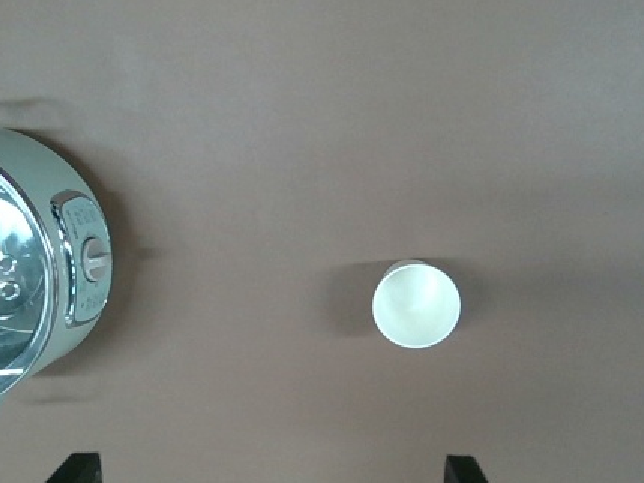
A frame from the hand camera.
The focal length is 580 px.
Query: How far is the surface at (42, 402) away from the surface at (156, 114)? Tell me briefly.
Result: Roughly 34.4 cm.
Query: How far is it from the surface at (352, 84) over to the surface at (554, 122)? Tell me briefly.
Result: My estimate is 19.9 cm.
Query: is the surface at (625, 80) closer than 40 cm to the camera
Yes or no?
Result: no
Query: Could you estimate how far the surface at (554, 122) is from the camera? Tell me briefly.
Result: 56.9 cm.
